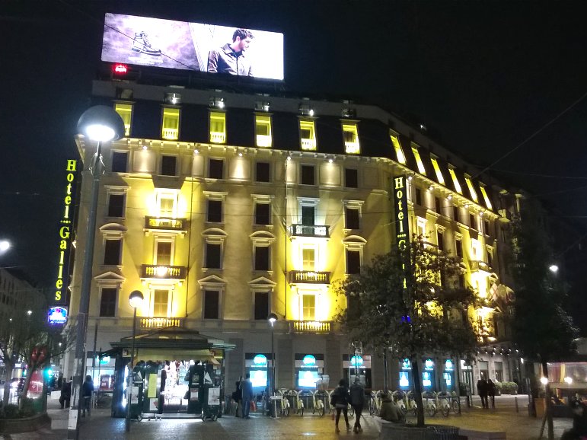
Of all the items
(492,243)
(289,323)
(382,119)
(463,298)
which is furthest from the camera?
(492,243)

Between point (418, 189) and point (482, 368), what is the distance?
16.8 m

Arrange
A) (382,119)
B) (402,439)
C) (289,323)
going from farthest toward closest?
(382,119)
(289,323)
(402,439)

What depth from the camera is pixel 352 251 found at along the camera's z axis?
131 ft

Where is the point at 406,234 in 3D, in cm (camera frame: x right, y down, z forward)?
(724, 96, 3783)

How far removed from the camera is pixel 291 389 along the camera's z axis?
31.4 meters

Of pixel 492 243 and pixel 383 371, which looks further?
pixel 492 243

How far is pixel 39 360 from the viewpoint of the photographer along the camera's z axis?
23.8 metres

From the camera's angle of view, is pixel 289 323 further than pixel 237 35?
No

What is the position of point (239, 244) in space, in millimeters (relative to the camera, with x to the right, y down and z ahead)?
(-3560, 1626, 38246)

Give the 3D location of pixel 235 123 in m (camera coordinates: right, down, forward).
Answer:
(-3.98, -6.62, 39.98)

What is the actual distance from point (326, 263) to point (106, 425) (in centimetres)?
2059

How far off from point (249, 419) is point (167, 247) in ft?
52.2

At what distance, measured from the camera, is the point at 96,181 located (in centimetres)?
995

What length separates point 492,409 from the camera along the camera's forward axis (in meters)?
31.2

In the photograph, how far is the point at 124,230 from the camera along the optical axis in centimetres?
3660

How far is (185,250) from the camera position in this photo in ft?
122

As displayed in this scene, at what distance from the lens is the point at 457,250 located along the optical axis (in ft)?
155

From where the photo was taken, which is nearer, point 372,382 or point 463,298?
point 463,298

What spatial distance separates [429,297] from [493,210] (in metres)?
40.9

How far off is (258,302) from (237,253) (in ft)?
11.4

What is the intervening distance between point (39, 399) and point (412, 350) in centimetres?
1340

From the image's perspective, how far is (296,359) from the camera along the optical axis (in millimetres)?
37027
